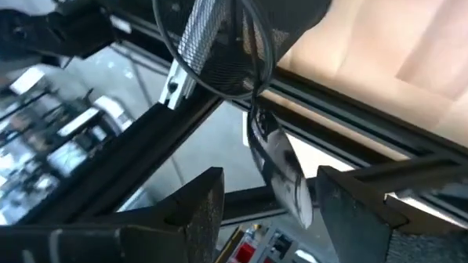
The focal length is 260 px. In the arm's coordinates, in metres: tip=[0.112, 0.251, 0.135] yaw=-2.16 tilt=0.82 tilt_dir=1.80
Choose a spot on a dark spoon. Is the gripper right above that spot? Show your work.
Dark spoon: at (276, 168)
Where the gripper would land: (385, 22)
Gap right in the image ≈ -0.002 m
Gap up in the image ≈ -0.012 m
Image right, in the arm's axes = (cos(yaw), sin(yaw)) = (cos(-2.16), sin(-2.16)) = (-0.556, -0.831)
Image up, in the arm's axes = (-sin(yaw), cos(yaw)) = (0.831, -0.556)
Move = gap right * image right + gap up * image up = -0.002 * (-0.556, -0.831) + (-0.012) * (0.831, -0.556) = (-0.009, 0.008) m
New position = tip + move = (0.112, 0.251) + (-0.009, 0.008) = (0.103, 0.259) m
Distance to move = sqrt((-0.009)^2 + 0.008^2) = 0.012 m
Lined up (within 0.02 m)? 0.012 < 0.02, so yes
